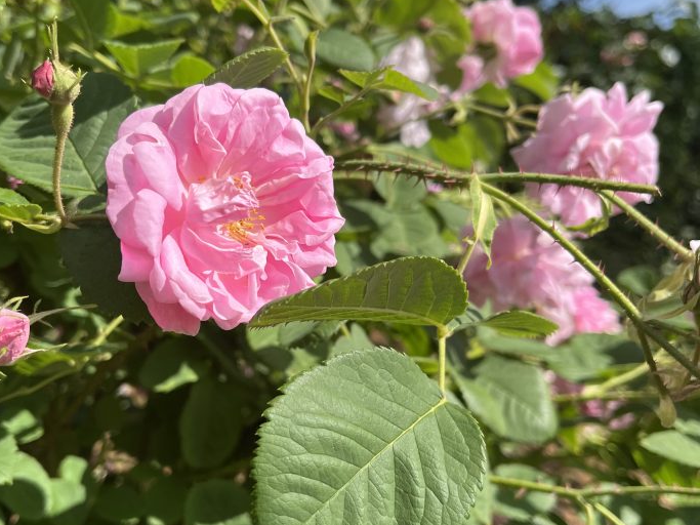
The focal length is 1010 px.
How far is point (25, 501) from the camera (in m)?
0.396
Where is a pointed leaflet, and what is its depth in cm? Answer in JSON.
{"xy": [363, 475], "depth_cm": 26.1}
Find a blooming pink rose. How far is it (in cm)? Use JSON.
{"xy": [218, 206], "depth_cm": 29.1}
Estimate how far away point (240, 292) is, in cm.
29.2
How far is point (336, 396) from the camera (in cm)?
26.7
